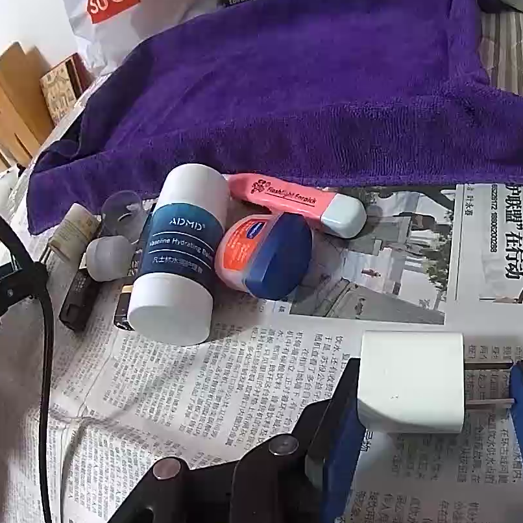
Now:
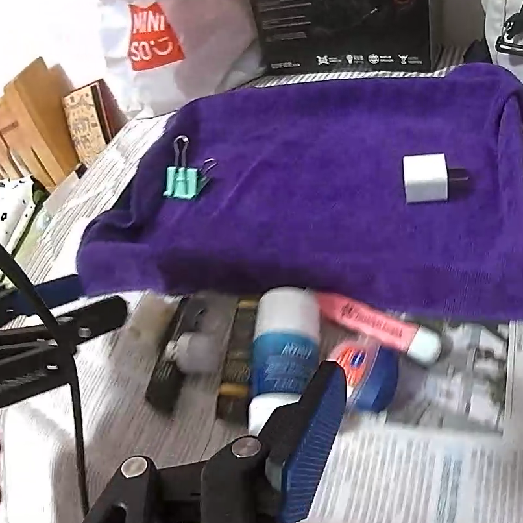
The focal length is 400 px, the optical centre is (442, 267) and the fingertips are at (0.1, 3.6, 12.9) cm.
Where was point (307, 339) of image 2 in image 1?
[202, 212]
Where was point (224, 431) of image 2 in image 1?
[125, 340]
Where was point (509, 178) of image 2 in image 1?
[457, 34]
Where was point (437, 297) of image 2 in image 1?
[363, 158]
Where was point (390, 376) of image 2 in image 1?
[291, 248]
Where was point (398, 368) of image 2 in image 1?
[310, 243]
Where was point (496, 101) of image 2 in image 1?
out of view
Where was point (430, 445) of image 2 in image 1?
[344, 340]
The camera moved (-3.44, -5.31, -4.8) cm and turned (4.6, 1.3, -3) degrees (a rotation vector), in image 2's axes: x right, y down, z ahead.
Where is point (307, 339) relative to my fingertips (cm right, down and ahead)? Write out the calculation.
In image 1: (202, 212)
Lens distortion: too large to triangulate
Depth by eye ≈ 19.1 cm
Right of the camera ≈ -6.8 cm
Down from the camera ≈ 3.6 cm
From the fingertips = (right, down, depth) − fingertips = (-6.8, 3.6, 19.1) − (0.1, 3.6, 12.9) = (-6.9, 0.0, 6.2) cm
Between the fingers? no
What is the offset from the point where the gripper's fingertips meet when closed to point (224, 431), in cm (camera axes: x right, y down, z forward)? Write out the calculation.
In image 1: (125, 340)
Lens distortion: too large to triangulate
Depth by eye ≈ 18.5 cm
Right of the camera ≈ -12.1 cm
Down from the camera ≈ 9.1 cm
From the fingertips = (right, down, depth) − fingertips = (-12.1, 9.1, 18.5) − (0.1, 3.6, 12.9) = (-12.2, 5.5, 5.6) cm
Between the fingers? no
